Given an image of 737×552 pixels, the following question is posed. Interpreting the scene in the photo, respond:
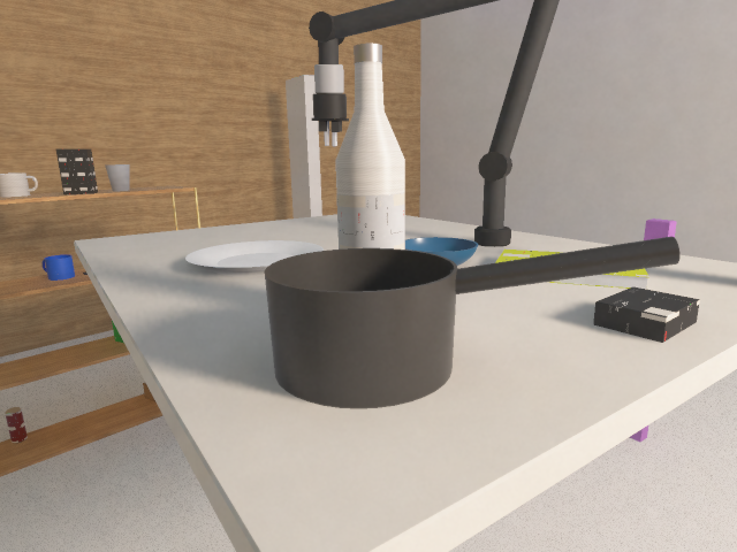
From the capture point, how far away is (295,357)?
38.5 centimetres

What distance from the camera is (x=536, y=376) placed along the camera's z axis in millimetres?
424

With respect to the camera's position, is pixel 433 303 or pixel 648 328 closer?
pixel 433 303

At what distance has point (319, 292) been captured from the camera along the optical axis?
1.169 feet

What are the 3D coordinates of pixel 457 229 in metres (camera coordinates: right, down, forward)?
(0.228, -0.119, 1.235)

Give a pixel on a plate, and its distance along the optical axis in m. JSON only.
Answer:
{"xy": [249, 254], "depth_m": 0.953}

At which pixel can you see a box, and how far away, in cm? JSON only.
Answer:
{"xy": [646, 313], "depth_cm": 49.8}

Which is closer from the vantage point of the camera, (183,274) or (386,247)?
(386,247)

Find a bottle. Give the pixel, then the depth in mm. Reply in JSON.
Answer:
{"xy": [370, 165], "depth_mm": 498}

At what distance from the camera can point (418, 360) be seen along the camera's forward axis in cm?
38.0

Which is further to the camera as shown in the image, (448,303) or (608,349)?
(608,349)

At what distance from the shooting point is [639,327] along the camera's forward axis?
505 millimetres

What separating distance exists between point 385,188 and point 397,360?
208 mm

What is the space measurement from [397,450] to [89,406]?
2331 millimetres

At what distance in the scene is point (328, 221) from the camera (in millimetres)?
1432

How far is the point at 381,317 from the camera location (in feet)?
1.174

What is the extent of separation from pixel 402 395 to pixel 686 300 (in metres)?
0.365

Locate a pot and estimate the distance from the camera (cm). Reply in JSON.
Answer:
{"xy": [400, 324], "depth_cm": 36.4}

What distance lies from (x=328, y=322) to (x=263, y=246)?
26.08 inches

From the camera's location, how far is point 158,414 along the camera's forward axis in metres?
2.097

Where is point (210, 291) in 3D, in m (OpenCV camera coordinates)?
(-0.233, 0.023, 0.713)
